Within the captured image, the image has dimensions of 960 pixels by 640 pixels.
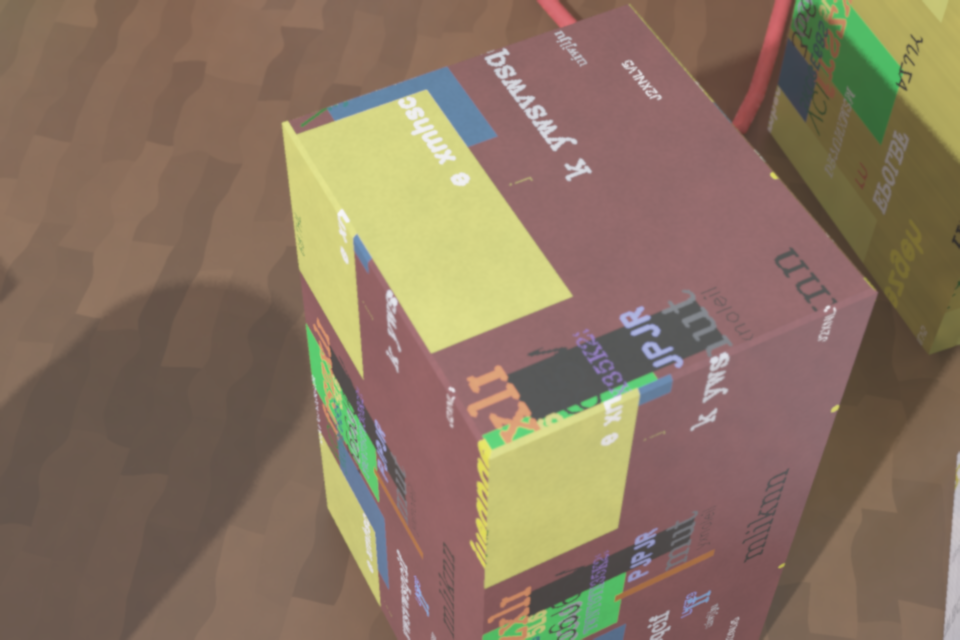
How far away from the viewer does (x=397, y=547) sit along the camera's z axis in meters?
0.314

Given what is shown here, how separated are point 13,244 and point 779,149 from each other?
216mm

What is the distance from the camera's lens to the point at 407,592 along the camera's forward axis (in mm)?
321

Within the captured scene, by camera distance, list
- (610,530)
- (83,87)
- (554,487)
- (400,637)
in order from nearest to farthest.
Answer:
(554,487) → (610,530) → (400,637) → (83,87)

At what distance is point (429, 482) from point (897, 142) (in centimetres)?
17.9

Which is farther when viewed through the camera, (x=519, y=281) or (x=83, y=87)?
(x=83, y=87)

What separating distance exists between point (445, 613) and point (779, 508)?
66 millimetres

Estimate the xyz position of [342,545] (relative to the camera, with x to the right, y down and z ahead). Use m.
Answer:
(-0.032, 0.053, 0.367)

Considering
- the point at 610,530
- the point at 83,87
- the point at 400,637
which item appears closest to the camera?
the point at 610,530

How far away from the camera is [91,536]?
367 mm

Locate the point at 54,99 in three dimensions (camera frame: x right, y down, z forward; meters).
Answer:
(-0.125, -0.065, 0.457)

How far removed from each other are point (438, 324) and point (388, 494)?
2.73 inches

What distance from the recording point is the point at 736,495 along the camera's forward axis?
11.09 inches

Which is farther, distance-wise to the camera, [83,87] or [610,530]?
[83,87]

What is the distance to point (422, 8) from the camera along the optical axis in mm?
484

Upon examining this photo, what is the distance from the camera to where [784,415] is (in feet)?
0.875

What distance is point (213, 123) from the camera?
1.482ft

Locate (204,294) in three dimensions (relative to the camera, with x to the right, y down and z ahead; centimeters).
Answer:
(-7.3, -0.7, 41.3)

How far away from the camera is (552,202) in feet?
0.851

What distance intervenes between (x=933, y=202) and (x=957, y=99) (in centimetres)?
3.1

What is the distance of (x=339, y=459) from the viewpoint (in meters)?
0.336

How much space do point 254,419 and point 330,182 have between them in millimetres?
139

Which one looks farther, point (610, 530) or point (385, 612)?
point (385, 612)
